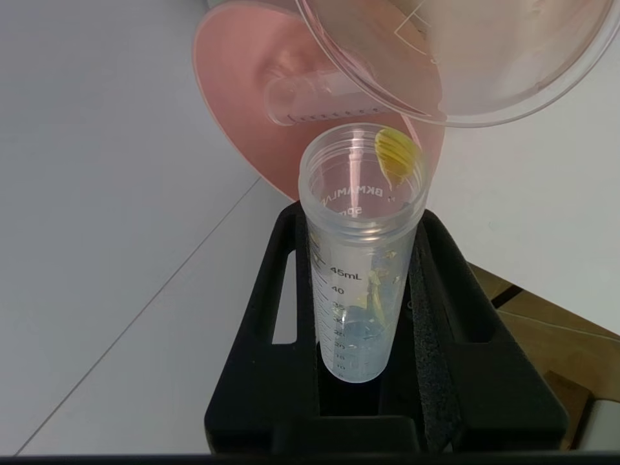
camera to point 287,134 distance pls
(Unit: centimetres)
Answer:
Estimated at 29.3 cm.
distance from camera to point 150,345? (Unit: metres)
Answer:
Approximately 0.415 m.
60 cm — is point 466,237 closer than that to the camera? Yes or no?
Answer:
yes
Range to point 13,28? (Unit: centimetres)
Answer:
The camera is 21.7 cm from point 13,28.
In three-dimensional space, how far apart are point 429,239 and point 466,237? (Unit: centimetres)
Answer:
25.3 cm
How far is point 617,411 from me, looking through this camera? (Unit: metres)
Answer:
Point 617,411 sits about 1.675 m away.
